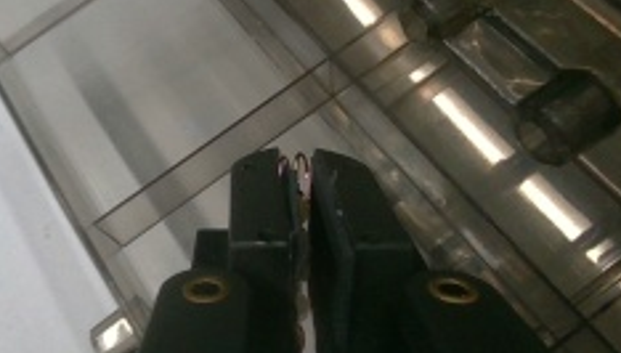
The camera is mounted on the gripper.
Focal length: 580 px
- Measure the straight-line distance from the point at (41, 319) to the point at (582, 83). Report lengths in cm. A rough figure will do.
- 15 centimetres
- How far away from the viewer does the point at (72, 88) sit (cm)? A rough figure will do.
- 19 centimetres
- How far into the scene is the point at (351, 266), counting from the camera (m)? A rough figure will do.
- 0.08 metres
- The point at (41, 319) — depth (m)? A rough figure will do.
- 0.16 metres
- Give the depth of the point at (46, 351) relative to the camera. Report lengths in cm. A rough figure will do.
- 16 centimetres
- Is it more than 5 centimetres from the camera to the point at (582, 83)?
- yes
